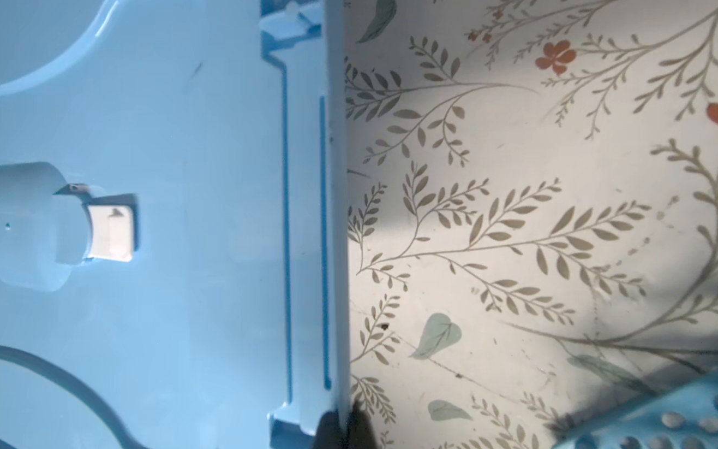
Prompt: how far away is the spot at 488,176 from the camera in this shot
I need it in mm.
Response: Approx. 188 millimeters.

Prompt: how far away is the spot at 645,356 from the camera in this shot
I need it in mm.
Response: Approx. 170 millimeters.

Prompt: how far away is the spot at 5,361 from the camera in this shot
I need it in mm.
Response: Approx. 158 millimeters.

Prompt: how far away is the spot at 307,300 from the camera in this shot
I need it in mm.
Response: Approx. 93 millimeters.

Prompt: how far away is the spot at 123,402 from the camera in this shot
I need it in mm.
Response: Approx. 133 millimeters.

